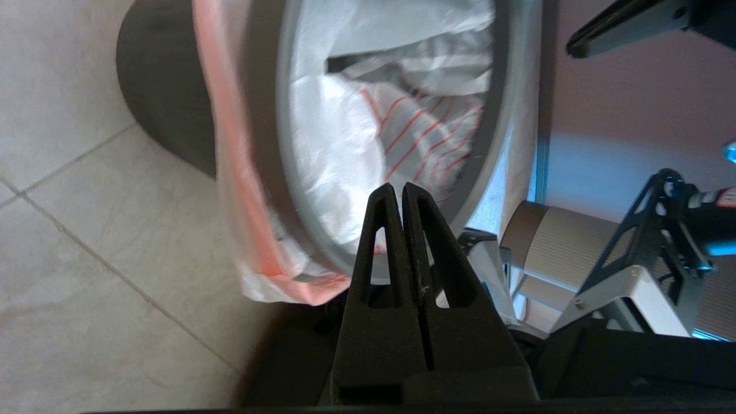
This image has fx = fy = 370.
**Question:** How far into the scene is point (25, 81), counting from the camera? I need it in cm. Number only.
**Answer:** 30.5

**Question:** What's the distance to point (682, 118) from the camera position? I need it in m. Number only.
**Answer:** 0.997

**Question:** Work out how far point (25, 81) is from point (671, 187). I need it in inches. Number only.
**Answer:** 29.7

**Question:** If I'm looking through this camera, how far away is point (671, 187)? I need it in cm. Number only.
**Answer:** 52.9

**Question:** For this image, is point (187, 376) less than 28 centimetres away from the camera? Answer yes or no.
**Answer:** no

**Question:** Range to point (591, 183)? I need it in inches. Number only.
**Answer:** 51.4

